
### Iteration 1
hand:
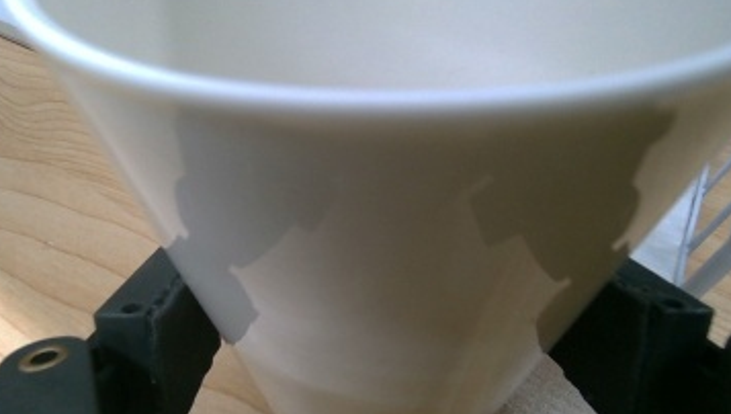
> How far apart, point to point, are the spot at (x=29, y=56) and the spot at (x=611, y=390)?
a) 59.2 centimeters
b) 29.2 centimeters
b
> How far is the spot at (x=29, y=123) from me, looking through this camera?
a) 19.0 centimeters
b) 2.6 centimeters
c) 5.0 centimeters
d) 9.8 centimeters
a
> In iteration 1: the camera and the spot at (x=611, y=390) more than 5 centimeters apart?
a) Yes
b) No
a
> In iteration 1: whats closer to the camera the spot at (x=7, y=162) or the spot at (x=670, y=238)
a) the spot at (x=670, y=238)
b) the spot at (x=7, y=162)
a

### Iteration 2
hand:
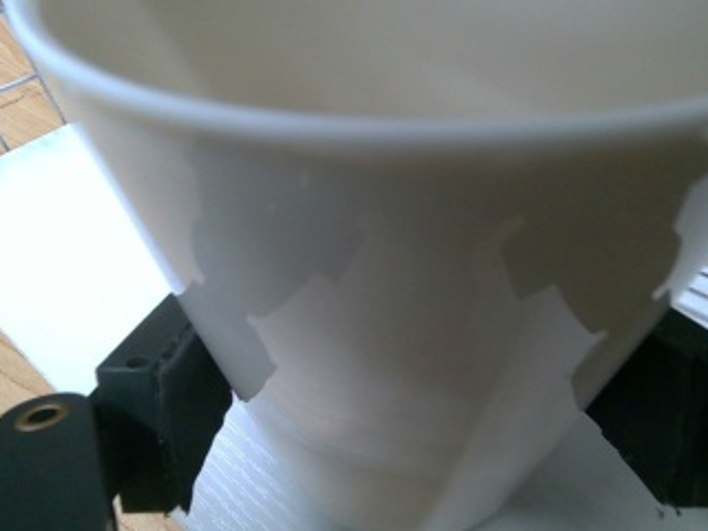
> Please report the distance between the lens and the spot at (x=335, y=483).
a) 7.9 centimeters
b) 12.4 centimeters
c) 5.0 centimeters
a
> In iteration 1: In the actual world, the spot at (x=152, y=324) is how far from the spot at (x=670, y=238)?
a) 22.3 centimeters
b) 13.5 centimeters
b
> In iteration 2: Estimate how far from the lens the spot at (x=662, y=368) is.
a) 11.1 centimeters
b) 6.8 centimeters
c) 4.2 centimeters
b
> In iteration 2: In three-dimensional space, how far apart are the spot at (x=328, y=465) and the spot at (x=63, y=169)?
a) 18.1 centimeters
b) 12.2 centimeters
a
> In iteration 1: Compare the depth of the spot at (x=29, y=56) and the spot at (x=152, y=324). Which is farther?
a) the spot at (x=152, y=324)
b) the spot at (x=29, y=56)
b
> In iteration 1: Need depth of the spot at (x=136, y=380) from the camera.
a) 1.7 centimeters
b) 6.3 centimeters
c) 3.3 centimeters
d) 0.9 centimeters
b
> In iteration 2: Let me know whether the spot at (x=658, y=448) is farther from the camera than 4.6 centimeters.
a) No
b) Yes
b
